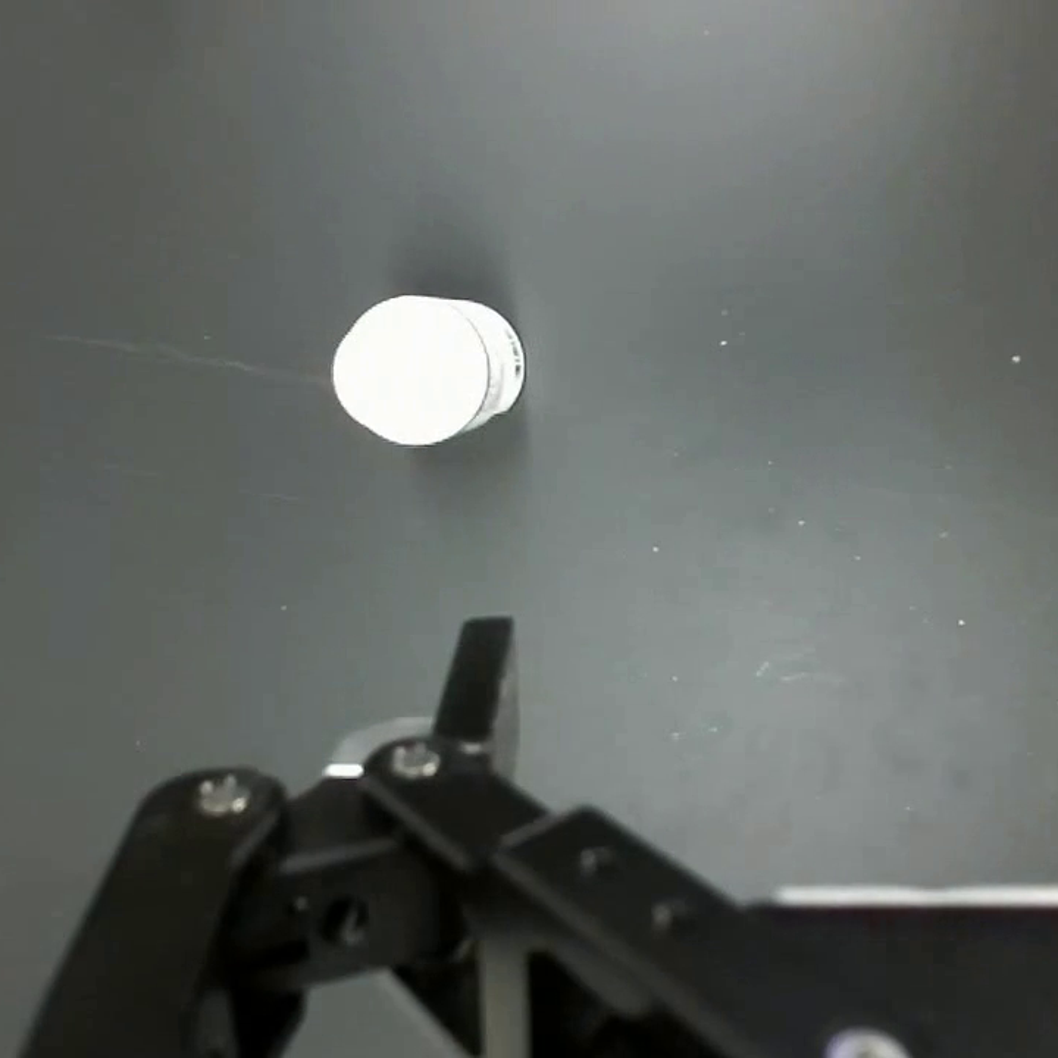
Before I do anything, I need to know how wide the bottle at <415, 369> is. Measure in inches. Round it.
2

